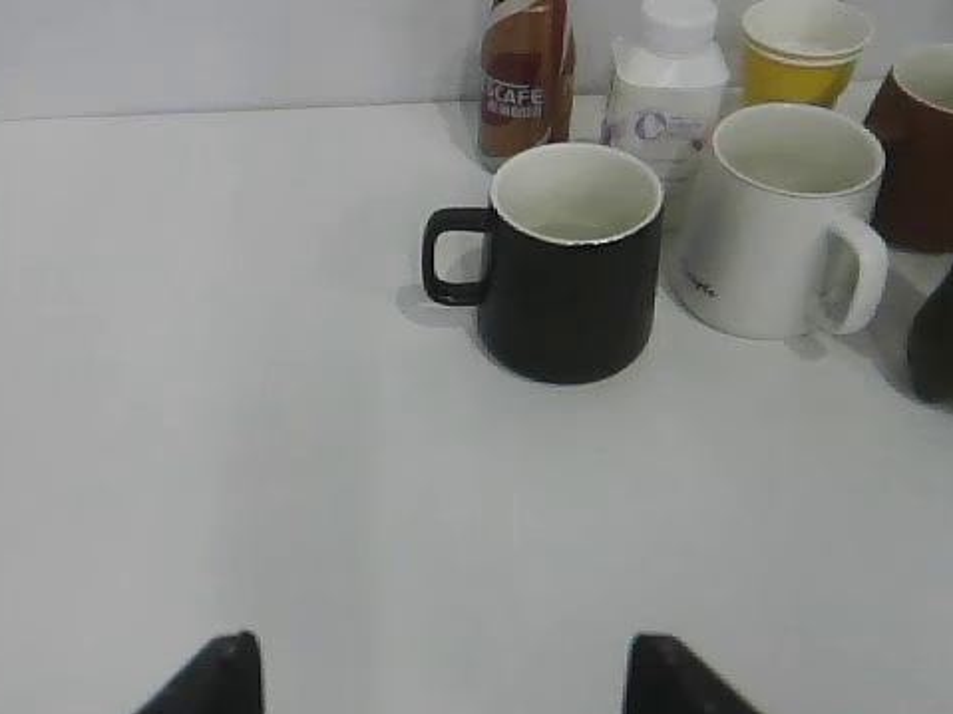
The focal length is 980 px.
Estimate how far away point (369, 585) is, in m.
0.408
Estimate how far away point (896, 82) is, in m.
0.516
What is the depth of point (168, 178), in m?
0.624
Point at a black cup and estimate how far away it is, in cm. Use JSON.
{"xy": [573, 259], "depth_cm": 43.9}
